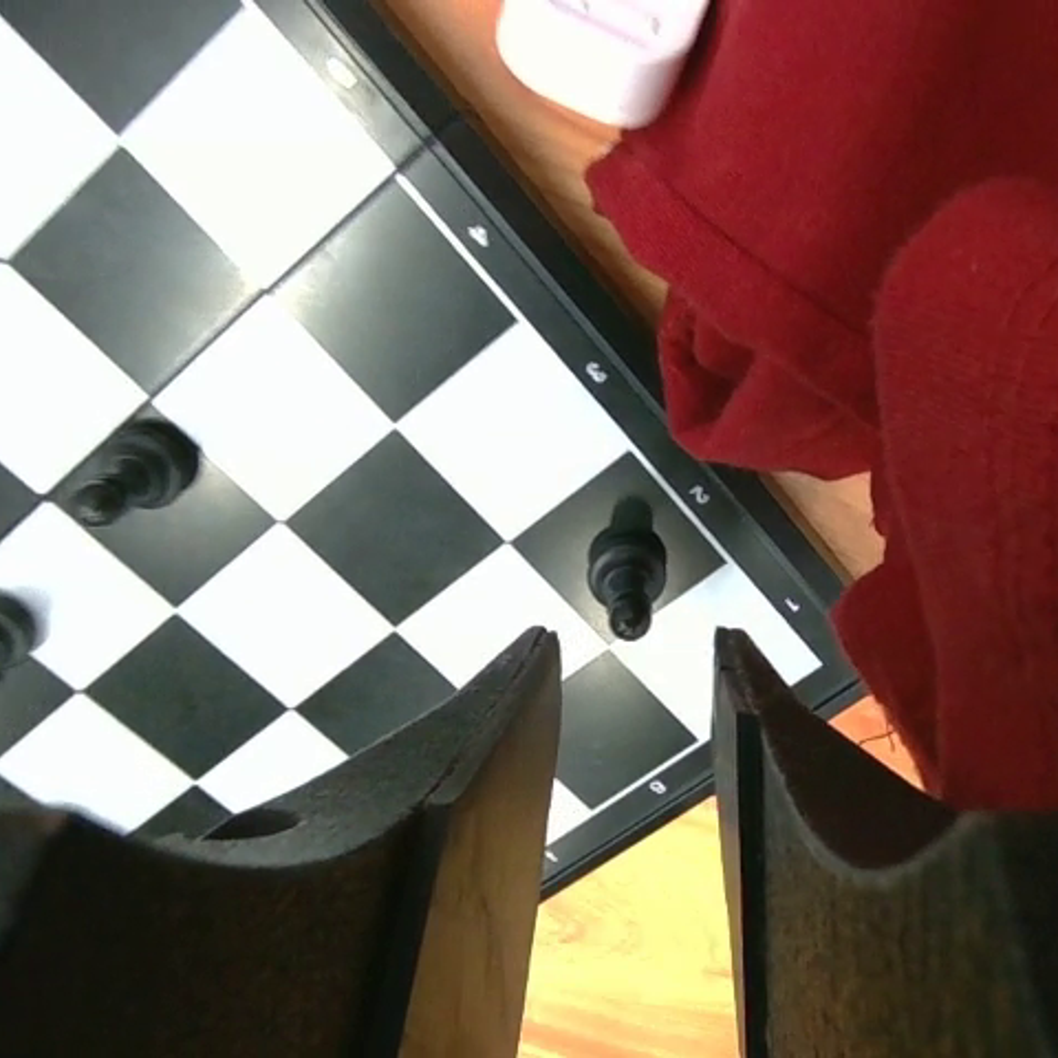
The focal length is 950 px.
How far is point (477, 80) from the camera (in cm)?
17.0
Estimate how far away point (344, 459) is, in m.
0.182
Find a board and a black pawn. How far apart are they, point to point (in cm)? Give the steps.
Board: at (120, 210), depth ~ 16.2 cm
Black pawn: at (624, 549), depth ~ 18.7 cm
Gap in the image plane ~ 10.4 cm
Depth gap = 18.7 - 16.2 = 2.5 cm
Straight-line distance = sqrt(gap in the image plane**2 + depth gap**2) = sqrt(10.4**2 + 2.5**2) = 10.7 cm
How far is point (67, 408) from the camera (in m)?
0.175
